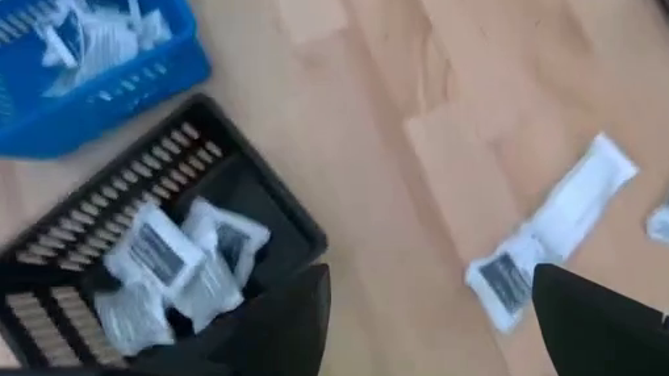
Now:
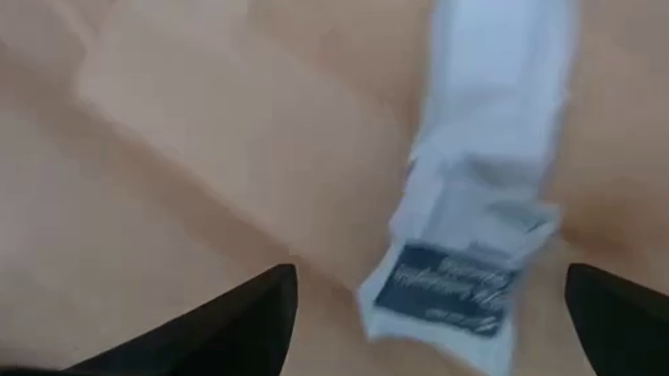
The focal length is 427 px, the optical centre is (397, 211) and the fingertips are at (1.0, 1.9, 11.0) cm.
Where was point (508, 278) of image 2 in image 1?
[527, 289]
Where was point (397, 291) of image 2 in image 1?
[487, 269]
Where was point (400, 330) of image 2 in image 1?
[475, 286]
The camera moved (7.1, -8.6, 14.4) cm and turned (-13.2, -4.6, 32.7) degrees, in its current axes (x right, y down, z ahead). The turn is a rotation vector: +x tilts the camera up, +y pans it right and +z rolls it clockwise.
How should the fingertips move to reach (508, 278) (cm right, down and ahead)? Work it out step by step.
Match in image 1: (527, 289)
Lens distortion: small
Corrected for the turn = (527, 289) rotated by (13.2, 4.6, -32.7) degrees = (559, 101)
Disparity in y = 101 - 278 = -177 px
Pixels from centre = 101 - 211 = -110 px
Depth = (focal length * move down - pixels from centre * move ahead) / disparity = (427 * (-8.6) - (-110) * 14.4) / (-177) = (-3672.2 - (-1584)) / (-177) = -2088.2 / (-177) = 11.8 cm
Right of the camera = (x - centre x) * depth / focal length = (508 - 397) * 11.8 / 427 = 3.1 cm
Down from the camera = (y - centre y) * depth / focal length = (278 - 211) * 11.8 / 427 = 1.9 cm
Offset = (right, down, depth) - fingertips = (3.1, 1.9, 11.8) - (1.0, 1.9, 11.0) = (2.1, 0.0, 0.8) cm
Between the fingers? maybe
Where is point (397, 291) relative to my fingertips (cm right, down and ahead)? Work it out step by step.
Match in image 1: (487, 269)
Lens distortion: small
Corrected for the turn = (487, 269) rotated by (13.2, 4.6, -32.7) degrees = (513, 106)
Disparity in y = 106 - 291 = -185 px
Pixels from centre = 106 - 211 = -105 px
Depth = (focal length * move down - pixels from centre * move ahead) / disparity = (427 * (-8.6) - (-105) * 14.4) / (-185) = (-3672.2 - (-1512)) / (-185) = -2160.2 / (-185) = 11.7 cm
Right of the camera = (x - centre x) * depth / focal length = (397 - 397) * 11.7 / 427 = 0.0 cm
Down from the camera = (y - centre y) * depth / focal length = (291 - 211) * 11.7 / 427 = 2.2 cm
Offset = (right, down, depth) - fingertips = (0.0, 2.2, 11.7) - (1.0, 1.9, 11.0) = (-1.0, 0.3, 0.7) cm
Between the fingers? maybe
